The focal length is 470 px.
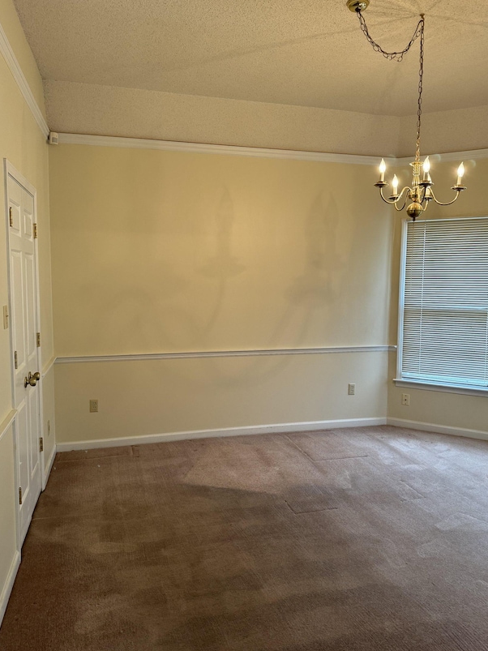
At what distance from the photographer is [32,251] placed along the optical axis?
10.1 ft

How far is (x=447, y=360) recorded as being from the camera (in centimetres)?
459

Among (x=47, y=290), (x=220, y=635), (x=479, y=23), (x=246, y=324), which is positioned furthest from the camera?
(x=246, y=324)

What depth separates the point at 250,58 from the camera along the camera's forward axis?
10.9 feet

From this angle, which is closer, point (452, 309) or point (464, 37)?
point (464, 37)

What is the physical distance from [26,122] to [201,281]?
6.23 ft

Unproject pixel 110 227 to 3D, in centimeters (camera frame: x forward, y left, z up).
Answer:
(400, 114, 84)

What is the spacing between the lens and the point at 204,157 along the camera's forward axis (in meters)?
4.16

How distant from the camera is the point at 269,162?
434cm

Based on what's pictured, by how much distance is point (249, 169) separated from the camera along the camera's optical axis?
4290 millimetres

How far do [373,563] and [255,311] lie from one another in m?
2.44

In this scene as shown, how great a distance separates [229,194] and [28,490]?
2.86 metres

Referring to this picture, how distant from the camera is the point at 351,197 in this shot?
180 inches

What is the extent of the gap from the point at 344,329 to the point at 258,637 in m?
3.14

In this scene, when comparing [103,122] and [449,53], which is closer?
[449,53]

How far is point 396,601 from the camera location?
7.39 feet

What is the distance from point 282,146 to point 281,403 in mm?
2453

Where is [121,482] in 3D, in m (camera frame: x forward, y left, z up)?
(3.49, 0.91, -1.16)

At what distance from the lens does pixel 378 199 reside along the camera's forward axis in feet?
15.3

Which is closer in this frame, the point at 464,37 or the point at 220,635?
the point at 220,635

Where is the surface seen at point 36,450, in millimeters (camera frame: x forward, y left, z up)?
(3199, 1408, -847)

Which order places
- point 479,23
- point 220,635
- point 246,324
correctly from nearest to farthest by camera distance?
1. point 220,635
2. point 479,23
3. point 246,324

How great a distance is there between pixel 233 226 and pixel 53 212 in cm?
155
